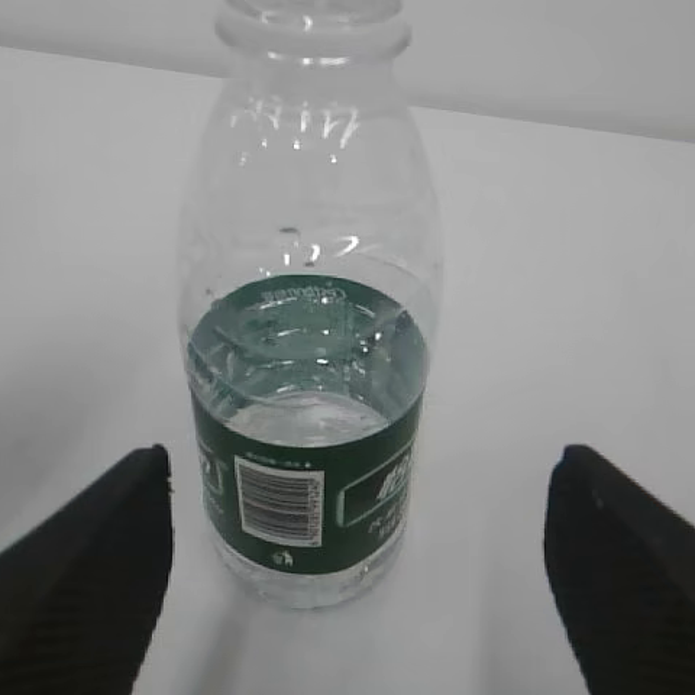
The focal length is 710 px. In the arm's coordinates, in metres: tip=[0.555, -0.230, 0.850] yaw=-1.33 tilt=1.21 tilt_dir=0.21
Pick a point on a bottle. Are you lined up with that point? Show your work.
Bottle: at (310, 249)
Going straight down, the gripper lands at: (326, 673)
Error right in the picture: about -0.009 m
Error up in the picture: about 0.191 m
Picture right, in the arm's axes = (cos(yaw), sin(yaw)) = (cos(-1.33), sin(-1.33)) = (0.238, -0.971)
Picture up, in the arm's axes = (-sin(yaw), cos(yaw)) = (0.971, 0.238)
Move = error right * picture right + error up * picture up = -0.009 * (0.238, -0.971) + 0.191 * (0.971, 0.238) = (0.183, 0.054) m
Goal = tip + move = (0.555, -0.230) + (0.183, 0.054) = (0.738, -0.176) m
Length of the move = sqrt(0.183^2 + 0.054^2) = 0.191 m
Lined up (within 0.02 m)? 0.191 >= 0.02, so no
